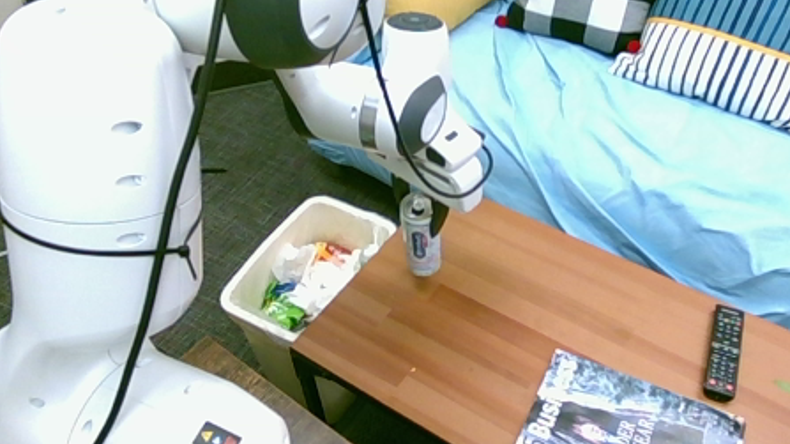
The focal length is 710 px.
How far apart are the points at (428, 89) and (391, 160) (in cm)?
22.2
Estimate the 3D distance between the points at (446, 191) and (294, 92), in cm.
26.7
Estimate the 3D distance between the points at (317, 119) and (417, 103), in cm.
11.9
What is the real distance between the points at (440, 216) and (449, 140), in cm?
15.4
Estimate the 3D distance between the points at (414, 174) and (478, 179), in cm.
9.9
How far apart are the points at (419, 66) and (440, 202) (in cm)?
23.9
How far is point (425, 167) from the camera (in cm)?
95.7
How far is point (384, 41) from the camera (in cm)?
83.0
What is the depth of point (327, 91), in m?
0.797
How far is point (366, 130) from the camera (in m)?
0.793
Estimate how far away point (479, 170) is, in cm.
92.6
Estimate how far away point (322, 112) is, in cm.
80.1
